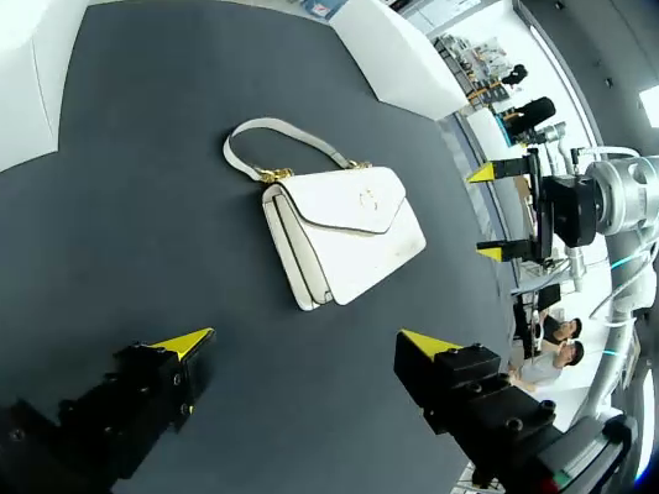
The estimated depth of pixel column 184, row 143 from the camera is 9 inches.
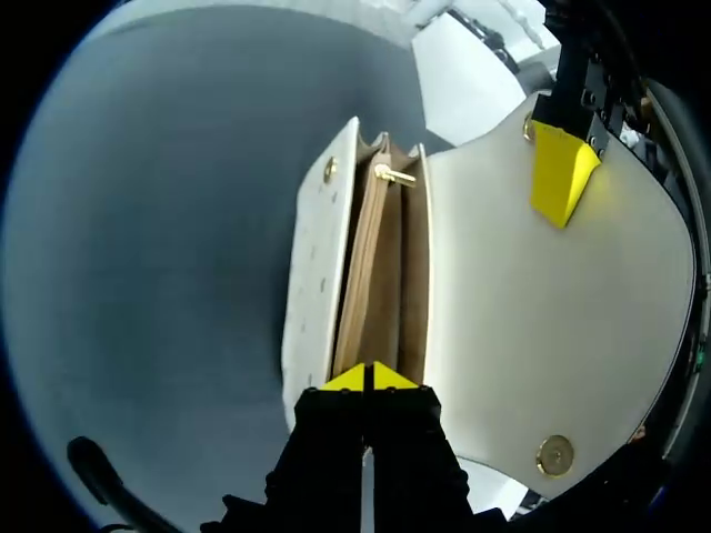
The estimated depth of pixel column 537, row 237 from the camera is 4 inches.
